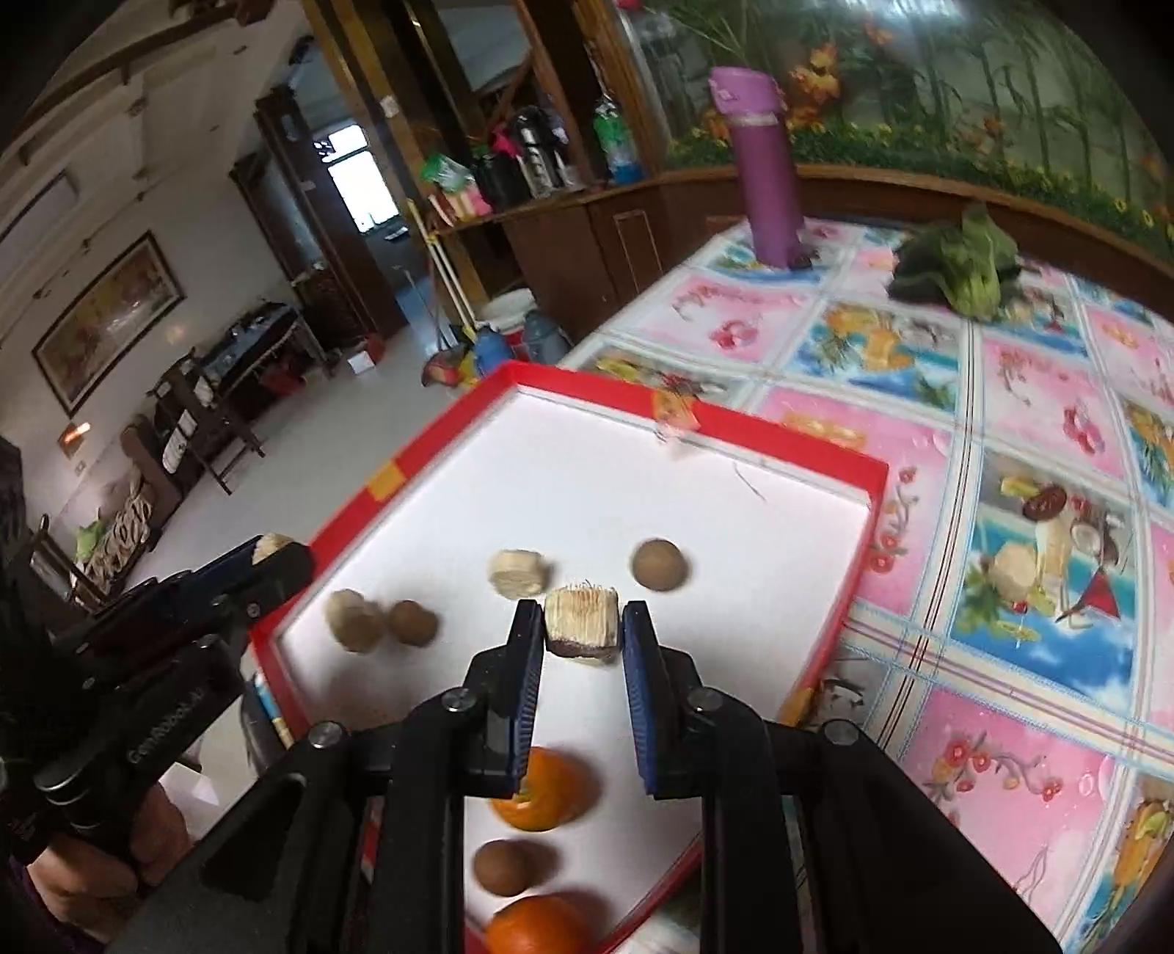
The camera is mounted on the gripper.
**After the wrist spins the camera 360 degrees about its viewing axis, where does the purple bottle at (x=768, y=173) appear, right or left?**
right

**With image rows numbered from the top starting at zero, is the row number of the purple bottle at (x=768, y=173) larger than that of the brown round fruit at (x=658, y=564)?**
no

